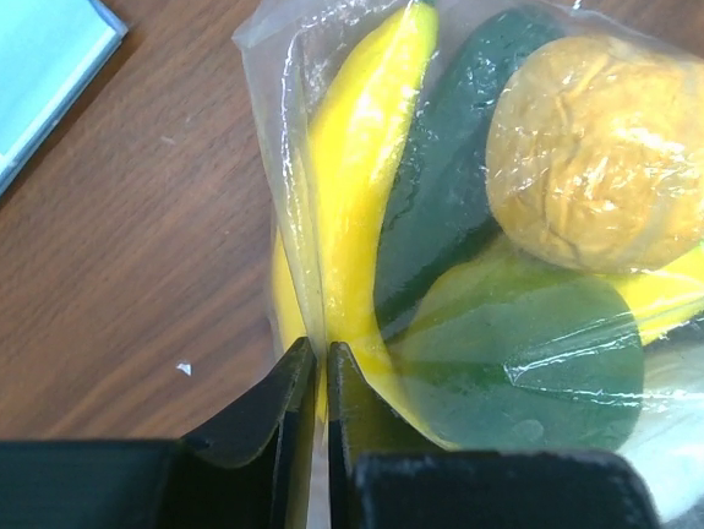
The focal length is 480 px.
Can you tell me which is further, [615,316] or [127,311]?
[127,311]

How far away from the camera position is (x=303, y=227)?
15.2 cm

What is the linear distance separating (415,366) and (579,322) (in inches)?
2.27

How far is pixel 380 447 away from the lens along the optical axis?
71mm

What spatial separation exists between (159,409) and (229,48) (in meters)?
0.177

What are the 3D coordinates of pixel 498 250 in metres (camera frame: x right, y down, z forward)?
(0.049, -0.005, 0.159)

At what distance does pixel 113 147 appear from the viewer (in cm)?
20.6

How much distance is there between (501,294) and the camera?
6.24 inches

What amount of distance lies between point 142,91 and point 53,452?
7.80 inches

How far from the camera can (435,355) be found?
168mm

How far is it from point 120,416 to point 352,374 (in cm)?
18.8

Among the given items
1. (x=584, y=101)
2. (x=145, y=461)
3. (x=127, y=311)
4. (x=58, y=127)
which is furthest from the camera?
(x=127, y=311)

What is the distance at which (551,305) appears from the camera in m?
0.158

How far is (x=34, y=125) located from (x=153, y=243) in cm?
6.6

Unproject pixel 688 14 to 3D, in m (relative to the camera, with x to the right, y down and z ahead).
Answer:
(0.132, -0.098, 0.186)

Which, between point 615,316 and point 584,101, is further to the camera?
point 615,316

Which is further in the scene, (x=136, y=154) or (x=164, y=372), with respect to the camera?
(x=164, y=372)

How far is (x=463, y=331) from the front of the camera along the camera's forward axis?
0.164 m

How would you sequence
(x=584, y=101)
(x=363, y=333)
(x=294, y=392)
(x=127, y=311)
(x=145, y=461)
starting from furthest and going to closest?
(x=127, y=311) > (x=363, y=333) > (x=584, y=101) > (x=294, y=392) > (x=145, y=461)

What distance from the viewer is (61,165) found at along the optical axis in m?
0.209

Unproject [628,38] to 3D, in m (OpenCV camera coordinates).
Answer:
(0.106, -0.087, 0.183)

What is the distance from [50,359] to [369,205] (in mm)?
191

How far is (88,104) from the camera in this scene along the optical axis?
201mm
